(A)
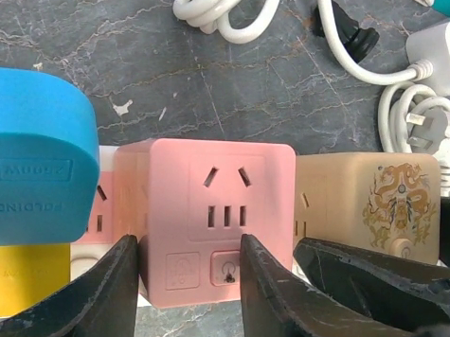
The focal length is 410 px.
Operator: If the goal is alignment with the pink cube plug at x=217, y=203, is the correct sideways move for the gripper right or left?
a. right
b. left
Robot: a. right
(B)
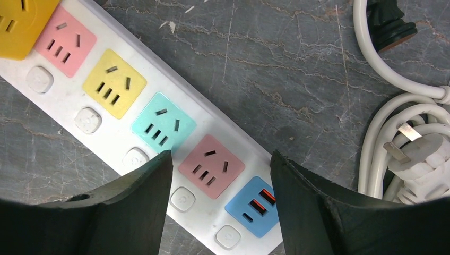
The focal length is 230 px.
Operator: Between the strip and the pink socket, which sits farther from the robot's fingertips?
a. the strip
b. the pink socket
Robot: a. the strip
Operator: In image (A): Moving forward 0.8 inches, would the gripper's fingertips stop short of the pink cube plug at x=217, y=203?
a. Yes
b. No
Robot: b. No
